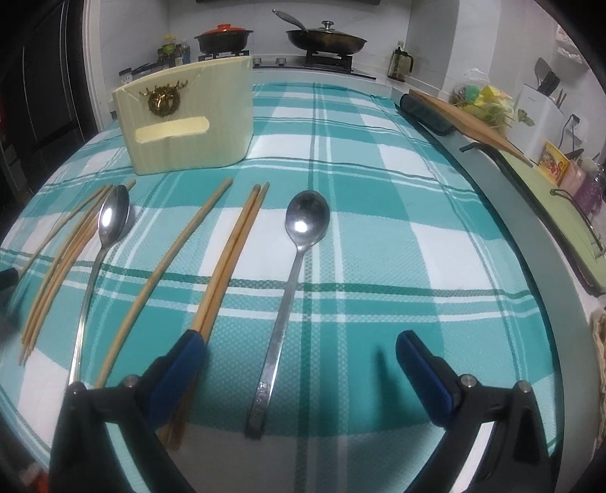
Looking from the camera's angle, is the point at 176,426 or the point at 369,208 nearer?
the point at 176,426

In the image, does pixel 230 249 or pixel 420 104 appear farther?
pixel 420 104

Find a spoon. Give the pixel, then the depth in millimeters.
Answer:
(288, 299), 151 millimeters

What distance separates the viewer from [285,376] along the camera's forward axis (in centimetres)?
12.1

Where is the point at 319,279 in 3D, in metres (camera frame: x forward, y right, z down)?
(0.163, 0.015, 0.012)

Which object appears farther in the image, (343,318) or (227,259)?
(227,259)

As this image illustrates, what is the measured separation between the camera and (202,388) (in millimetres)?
111

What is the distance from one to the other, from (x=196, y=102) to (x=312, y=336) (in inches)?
9.35

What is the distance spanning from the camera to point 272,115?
0.375m

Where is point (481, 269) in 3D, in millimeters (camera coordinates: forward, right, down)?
(177, 179, 7)

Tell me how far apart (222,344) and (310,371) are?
2.14 inches

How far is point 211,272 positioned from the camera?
160 mm

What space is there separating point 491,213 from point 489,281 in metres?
0.142

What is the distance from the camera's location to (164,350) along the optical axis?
121 mm

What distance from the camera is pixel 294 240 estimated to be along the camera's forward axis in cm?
17.9

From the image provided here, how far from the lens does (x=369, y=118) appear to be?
0.404 metres

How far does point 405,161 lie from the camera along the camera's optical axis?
0.951ft

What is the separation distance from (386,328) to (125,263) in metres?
0.210
